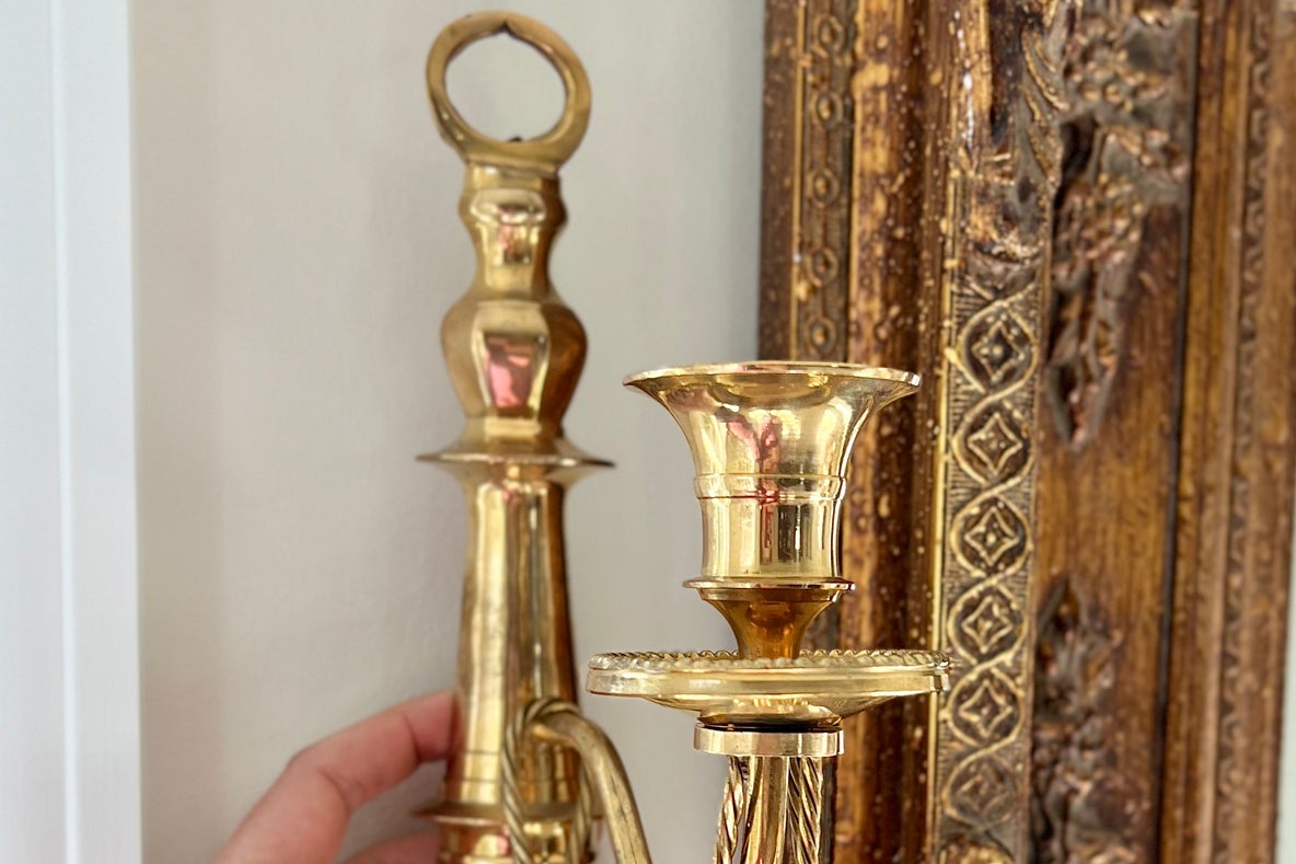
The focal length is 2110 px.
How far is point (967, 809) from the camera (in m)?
0.507
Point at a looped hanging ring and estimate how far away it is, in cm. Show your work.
Position in the image: (489, 145)
Endpoints: (450, 25), (566, 158)
Apparent span = √((566 − 450)² + (158 − 25)²) = 176 px
Real span ≈ 3.9 cm
Distance = focal length × real span / apparent span = 2110 × 3.9 / 176 = 46.8 cm
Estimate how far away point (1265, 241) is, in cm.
55.6
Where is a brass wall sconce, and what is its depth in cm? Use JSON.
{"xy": [580, 772], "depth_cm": 48.5}
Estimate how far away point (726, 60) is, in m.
0.510
